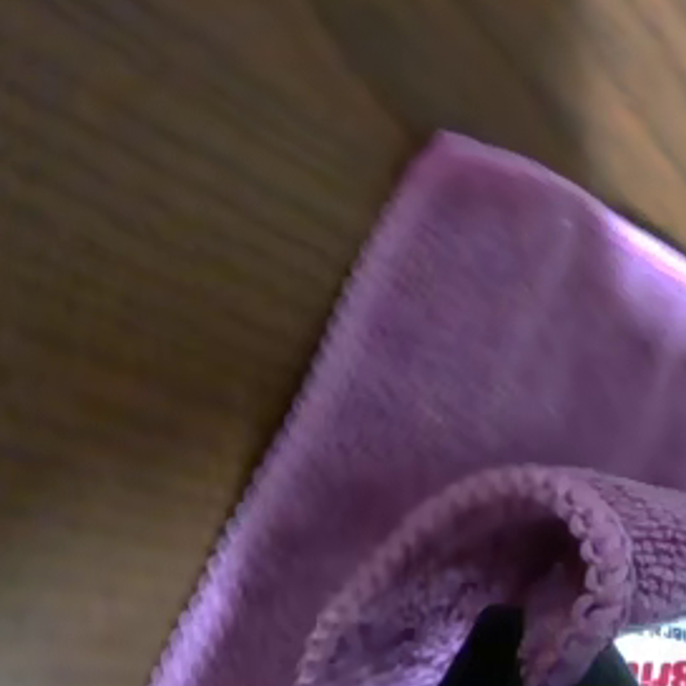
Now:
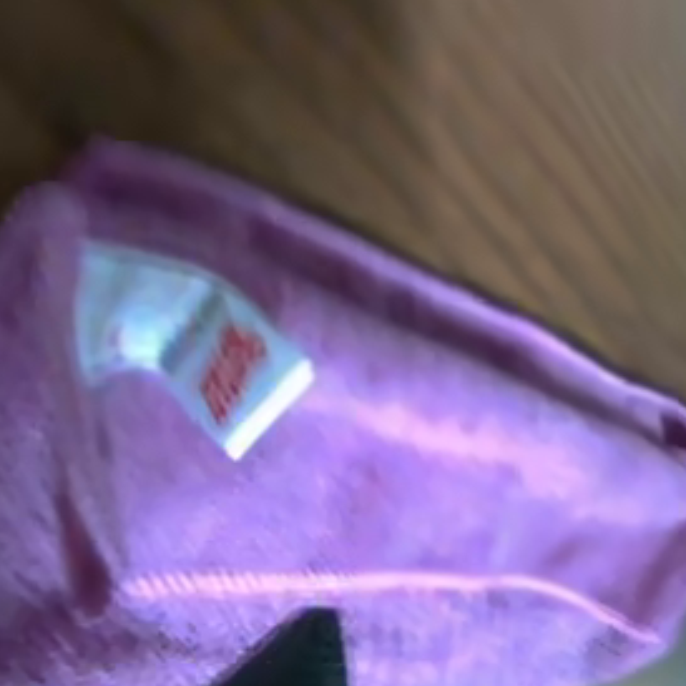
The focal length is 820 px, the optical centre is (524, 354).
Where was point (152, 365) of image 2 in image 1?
moved
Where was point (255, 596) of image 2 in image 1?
hidden
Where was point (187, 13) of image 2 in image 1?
out of view
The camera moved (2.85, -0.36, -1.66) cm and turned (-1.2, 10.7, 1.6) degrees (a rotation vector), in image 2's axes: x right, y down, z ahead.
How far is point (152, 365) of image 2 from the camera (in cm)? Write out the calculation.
In image 1: it moved, so can't triangulate
Estimated depth ≈ 13.4 cm
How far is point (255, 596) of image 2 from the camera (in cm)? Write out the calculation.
In image 1: hidden, so can't triangulate
Estimated depth ≈ 17.0 cm
